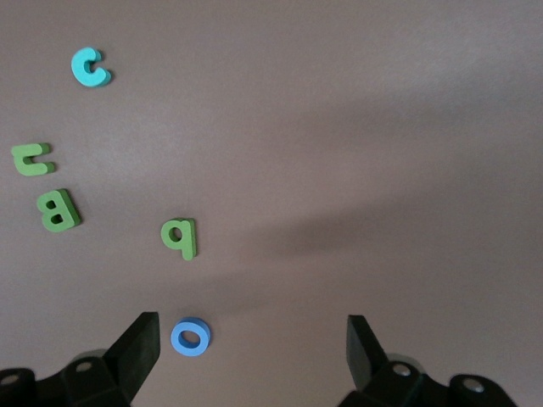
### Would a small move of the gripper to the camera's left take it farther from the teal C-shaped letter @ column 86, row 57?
no

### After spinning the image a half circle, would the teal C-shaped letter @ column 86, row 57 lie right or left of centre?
right

